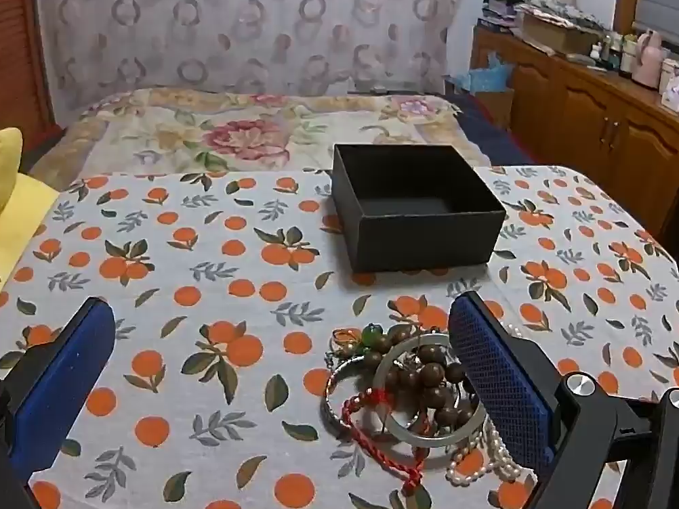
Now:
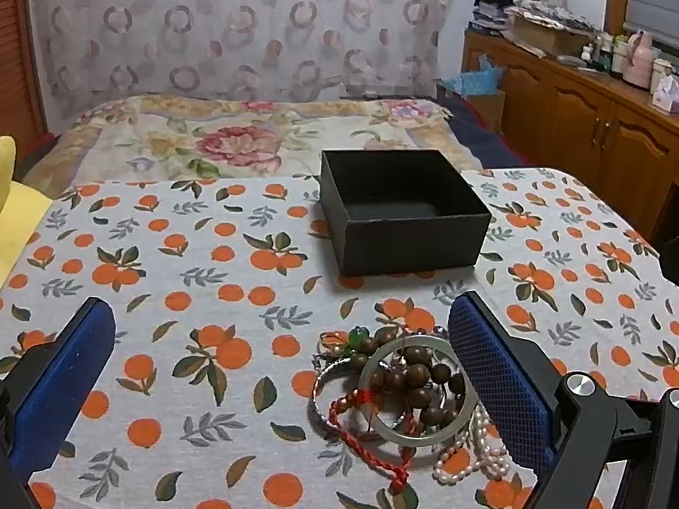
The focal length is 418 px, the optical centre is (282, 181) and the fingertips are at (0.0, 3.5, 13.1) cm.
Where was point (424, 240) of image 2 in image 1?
[438, 237]
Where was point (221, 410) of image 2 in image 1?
[232, 408]
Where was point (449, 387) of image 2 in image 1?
[463, 386]
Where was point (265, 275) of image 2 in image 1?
[276, 270]
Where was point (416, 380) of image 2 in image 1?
[431, 379]
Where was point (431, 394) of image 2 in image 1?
[445, 394]
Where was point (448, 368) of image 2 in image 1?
[462, 367]
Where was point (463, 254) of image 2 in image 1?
[476, 251]
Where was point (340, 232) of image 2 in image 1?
[353, 227]
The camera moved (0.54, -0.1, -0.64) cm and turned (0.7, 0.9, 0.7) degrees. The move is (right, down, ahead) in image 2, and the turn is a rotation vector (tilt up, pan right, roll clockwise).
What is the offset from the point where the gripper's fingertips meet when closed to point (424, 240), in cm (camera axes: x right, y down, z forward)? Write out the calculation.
Match in image 1: (438, 237)
Lens distortion: small
Corrected for the turn = (438, 237) rotated by (-0.7, -0.9, -0.7) degrees = (432, 240)
Parallax in x = 432 - 424 = 8 px, too small to triangulate
Depth ~ 32.2 cm
Right of the camera ~ 11.5 cm
Down from the camera ~ 4.8 cm
From the fingertips = (right, down, depth) - fingertips = (11.5, 4.8, 32.2) - (0.0, 3.5, 13.1) = (11.5, 1.3, 19.1) cm
Between the fingers? no
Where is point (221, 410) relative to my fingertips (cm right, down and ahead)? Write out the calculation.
Match in image 1: (232, 408)
Lens distortion: too large to triangulate
Depth ~ 22.6 cm
Right of the camera ~ -3.7 cm
Down from the camera ~ 14.0 cm
From the fingertips = (right, down, depth) - fingertips = (-3.7, 14.0, 22.6) - (0.0, 3.5, 13.1) = (-3.7, 10.5, 9.5) cm
Between the fingers? no
